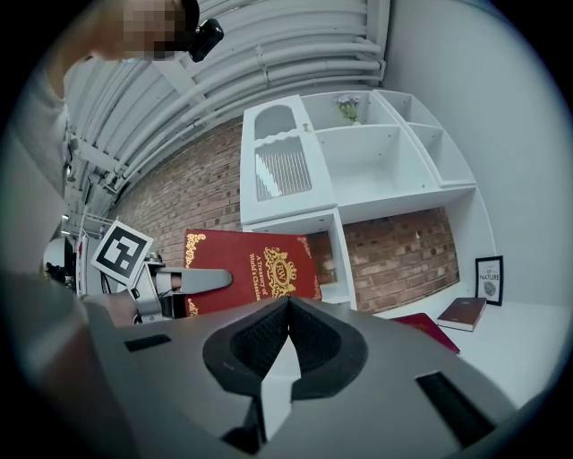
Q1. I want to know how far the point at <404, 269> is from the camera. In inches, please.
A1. 21.2 in

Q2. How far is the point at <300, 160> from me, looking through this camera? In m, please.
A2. 0.428 m

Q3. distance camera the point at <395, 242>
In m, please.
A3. 0.577 m

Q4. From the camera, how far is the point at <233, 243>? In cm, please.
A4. 22.6 cm

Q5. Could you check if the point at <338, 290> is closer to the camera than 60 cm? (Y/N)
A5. Y

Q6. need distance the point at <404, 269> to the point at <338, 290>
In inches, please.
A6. 16.8 in

